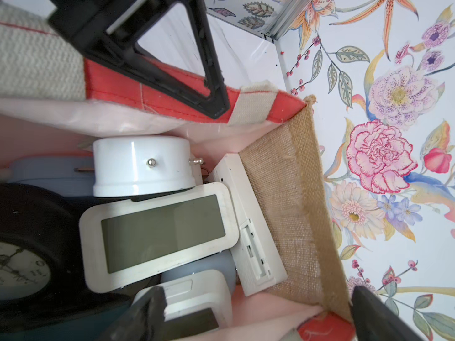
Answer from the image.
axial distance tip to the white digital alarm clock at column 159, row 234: 9.4 centimetres
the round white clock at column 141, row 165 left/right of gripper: left
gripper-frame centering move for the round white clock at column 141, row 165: left by 9.4 centimetres; up by 2.3 centimetres
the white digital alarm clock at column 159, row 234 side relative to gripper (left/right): left
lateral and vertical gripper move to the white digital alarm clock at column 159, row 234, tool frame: left by 9.4 centimetres; down by 4.4 centimetres
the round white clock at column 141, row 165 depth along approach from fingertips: 9.1 centimetres
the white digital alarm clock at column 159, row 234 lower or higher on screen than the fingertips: higher
